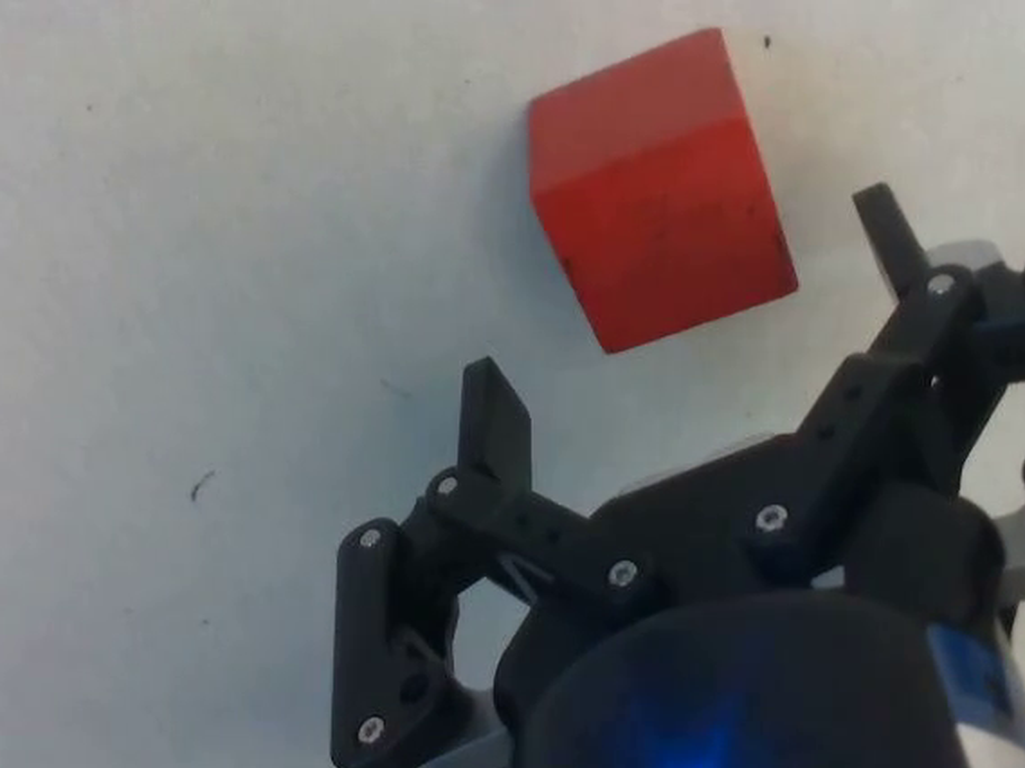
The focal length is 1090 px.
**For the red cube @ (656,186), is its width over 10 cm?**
no

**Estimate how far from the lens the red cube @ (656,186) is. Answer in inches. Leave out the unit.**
9.5

